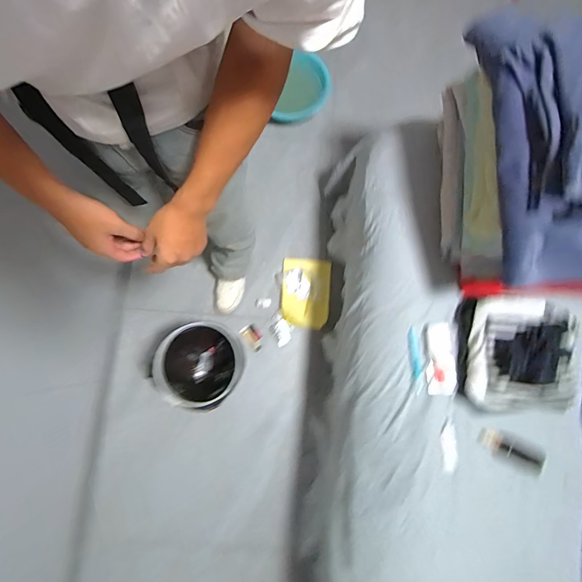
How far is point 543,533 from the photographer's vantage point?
0.743 m

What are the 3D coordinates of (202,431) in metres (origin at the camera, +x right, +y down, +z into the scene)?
(-0.349, 0.554, 1.299)

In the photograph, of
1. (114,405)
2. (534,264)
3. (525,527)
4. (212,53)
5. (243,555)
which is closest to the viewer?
(212,53)

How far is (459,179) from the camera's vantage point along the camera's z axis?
0.782m

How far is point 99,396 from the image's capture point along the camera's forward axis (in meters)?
1.184

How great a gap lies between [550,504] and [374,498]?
0.401m

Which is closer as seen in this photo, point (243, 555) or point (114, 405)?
point (243, 555)

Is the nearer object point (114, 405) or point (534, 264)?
point (534, 264)

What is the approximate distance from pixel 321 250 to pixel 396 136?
50.8cm

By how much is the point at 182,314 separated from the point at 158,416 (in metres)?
0.436

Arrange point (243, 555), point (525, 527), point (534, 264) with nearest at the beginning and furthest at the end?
point (534, 264) < point (525, 527) < point (243, 555)

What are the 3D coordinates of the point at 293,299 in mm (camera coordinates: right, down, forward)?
(12, 32, 1289)

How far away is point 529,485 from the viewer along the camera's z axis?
0.754 metres

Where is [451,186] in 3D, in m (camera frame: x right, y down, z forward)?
(0.398, -0.259, 0.813)

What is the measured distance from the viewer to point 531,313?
749 mm

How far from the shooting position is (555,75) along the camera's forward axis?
0.543m

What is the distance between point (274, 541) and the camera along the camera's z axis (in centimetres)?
117.5

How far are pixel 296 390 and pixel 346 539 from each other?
1.627 ft

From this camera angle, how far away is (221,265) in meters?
1.149

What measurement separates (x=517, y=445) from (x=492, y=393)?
0.149 metres

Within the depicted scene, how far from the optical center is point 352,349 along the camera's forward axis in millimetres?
904

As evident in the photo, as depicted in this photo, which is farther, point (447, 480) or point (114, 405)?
point (114, 405)

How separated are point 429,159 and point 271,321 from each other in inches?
30.14
